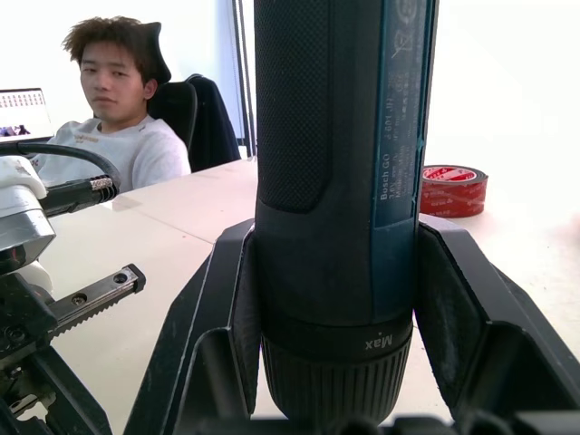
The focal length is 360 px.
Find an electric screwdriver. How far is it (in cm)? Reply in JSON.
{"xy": [343, 67], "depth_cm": 6.1}
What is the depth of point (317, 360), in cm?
7.9
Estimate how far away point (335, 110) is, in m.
0.06
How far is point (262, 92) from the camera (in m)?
0.07
